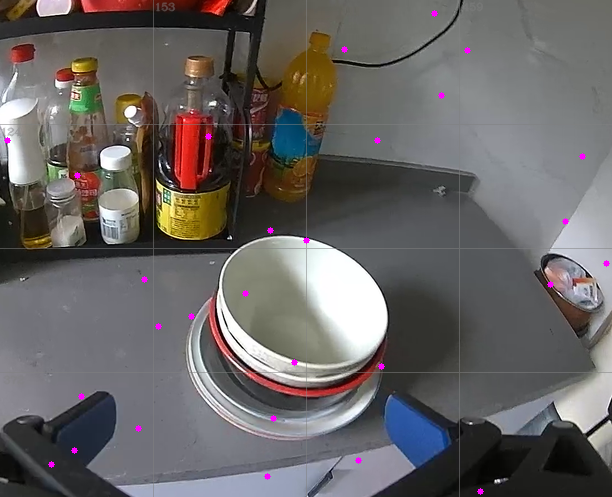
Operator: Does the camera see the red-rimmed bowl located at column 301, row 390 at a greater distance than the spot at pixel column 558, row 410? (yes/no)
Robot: No.
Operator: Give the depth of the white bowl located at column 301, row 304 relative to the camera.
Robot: 41.6 centimeters.
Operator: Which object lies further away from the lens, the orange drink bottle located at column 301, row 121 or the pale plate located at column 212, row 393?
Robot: The orange drink bottle.
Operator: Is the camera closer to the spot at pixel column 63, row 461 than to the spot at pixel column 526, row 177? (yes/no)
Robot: Yes.
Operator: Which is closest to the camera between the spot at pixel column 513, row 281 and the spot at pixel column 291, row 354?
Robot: The spot at pixel column 291, row 354.
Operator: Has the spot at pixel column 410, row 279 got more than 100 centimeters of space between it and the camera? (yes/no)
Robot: No.
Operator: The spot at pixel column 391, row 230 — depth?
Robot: 70.0 centimeters.
